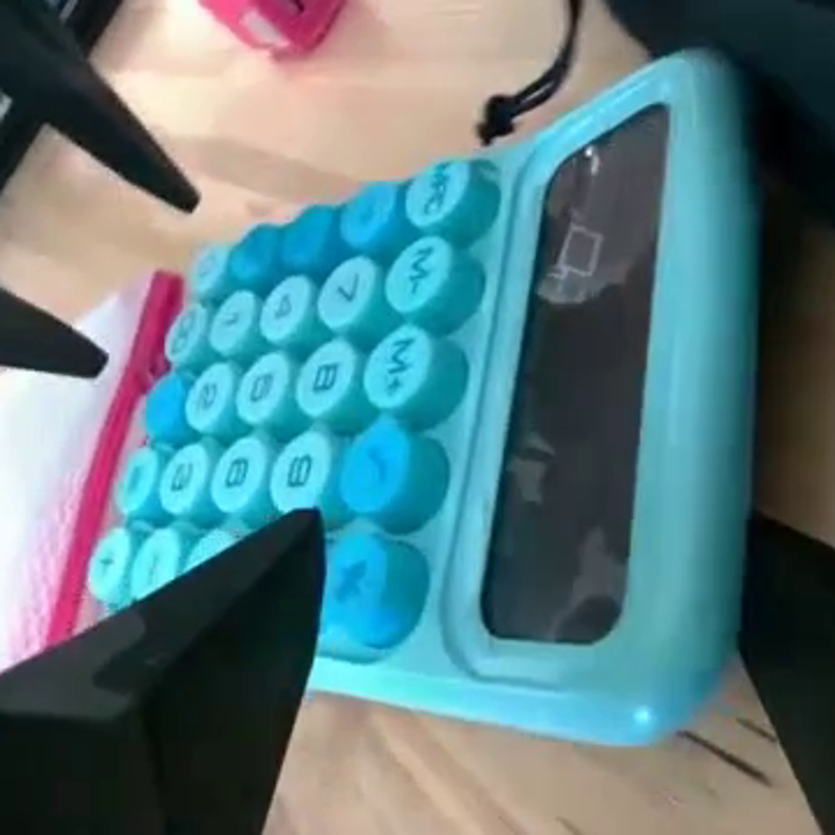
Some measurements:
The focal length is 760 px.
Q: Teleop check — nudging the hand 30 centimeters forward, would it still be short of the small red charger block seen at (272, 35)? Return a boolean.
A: false
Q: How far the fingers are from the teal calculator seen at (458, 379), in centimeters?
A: 3.3 centimeters
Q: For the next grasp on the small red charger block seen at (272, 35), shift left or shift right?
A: left
